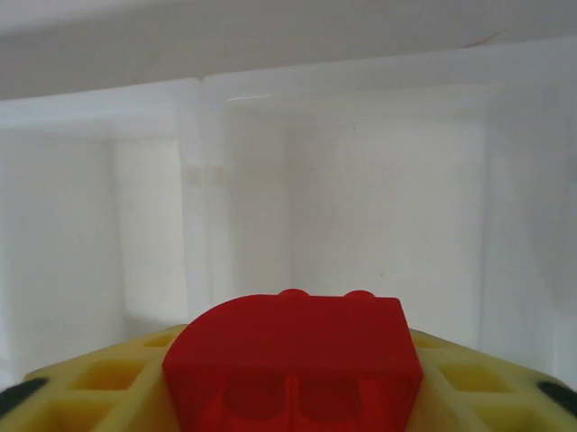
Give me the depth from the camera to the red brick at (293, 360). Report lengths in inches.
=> 2.6 in.
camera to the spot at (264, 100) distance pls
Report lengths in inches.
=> 4.9 in.
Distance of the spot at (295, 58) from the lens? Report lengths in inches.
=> 7.4 in.
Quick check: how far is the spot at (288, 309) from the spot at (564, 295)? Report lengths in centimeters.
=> 16.4 cm.
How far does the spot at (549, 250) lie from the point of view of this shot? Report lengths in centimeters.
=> 17.1 cm.
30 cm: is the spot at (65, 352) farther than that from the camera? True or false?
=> False.
